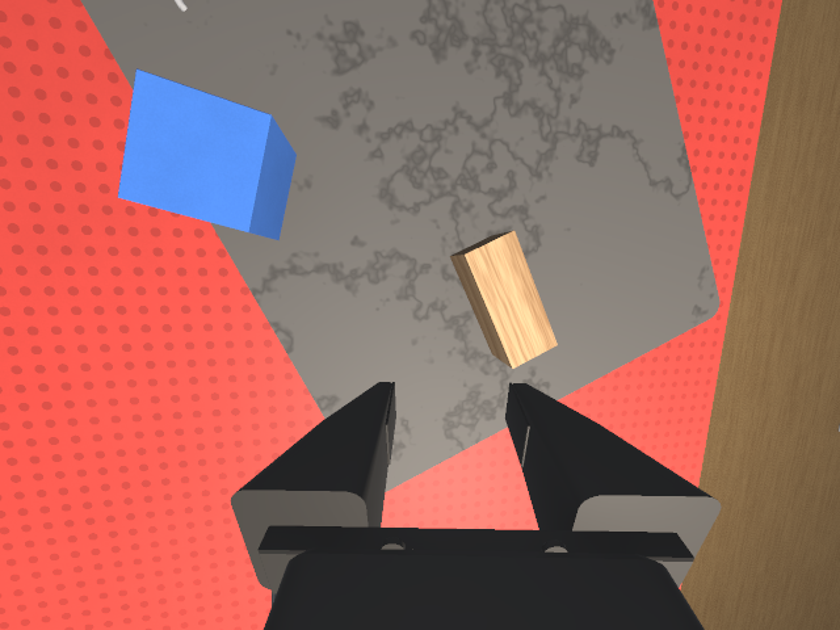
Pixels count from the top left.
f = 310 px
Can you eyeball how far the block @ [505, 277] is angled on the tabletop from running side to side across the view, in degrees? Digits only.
65
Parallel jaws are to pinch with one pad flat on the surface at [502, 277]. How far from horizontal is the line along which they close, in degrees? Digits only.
90
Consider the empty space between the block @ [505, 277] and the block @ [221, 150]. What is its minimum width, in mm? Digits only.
89
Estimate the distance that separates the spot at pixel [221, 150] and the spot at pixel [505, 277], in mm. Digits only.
129
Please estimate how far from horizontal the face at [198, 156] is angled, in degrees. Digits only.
0
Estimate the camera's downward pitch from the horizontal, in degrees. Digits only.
77
